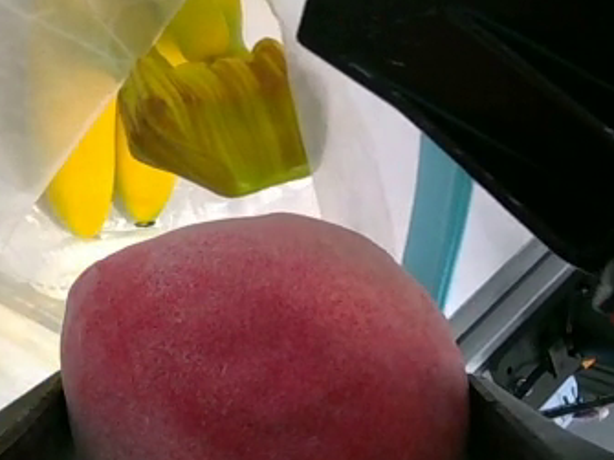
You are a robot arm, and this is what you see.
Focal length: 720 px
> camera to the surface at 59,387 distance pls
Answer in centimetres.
It's about 12.5 cm away.
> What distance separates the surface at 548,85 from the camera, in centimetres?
The surface at 548,85 sits about 13.0 cm away.
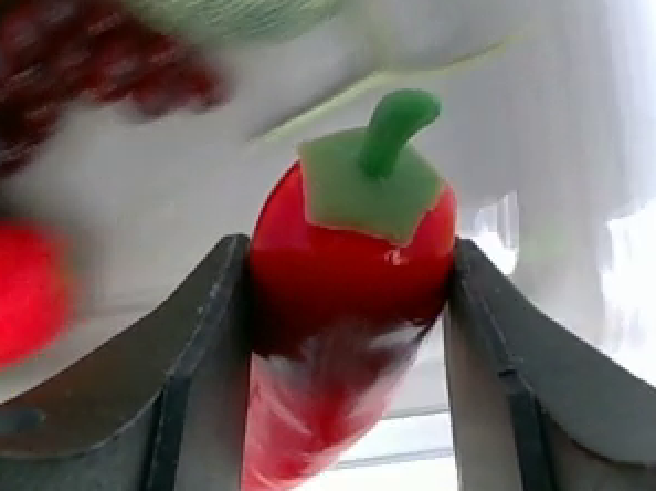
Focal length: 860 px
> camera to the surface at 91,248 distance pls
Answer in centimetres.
It's about 41.8 cm away.
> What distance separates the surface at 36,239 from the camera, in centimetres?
The surface at 36,239 sits about 38.5 cm away.
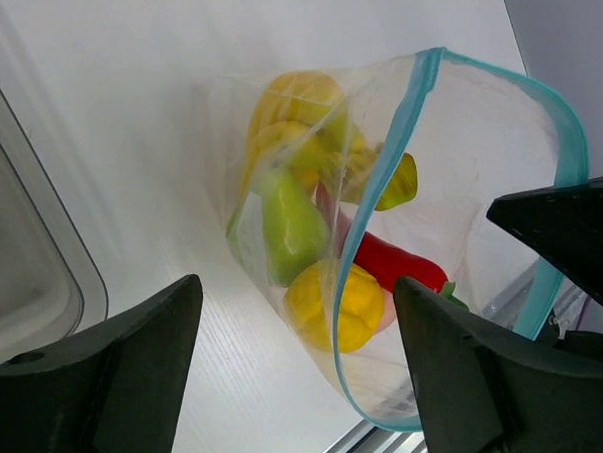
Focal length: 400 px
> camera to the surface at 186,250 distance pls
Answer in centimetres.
It's about 35.2 cm away.
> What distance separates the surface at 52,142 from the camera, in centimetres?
The surface at 52,142 sits about 30.8 cm away.
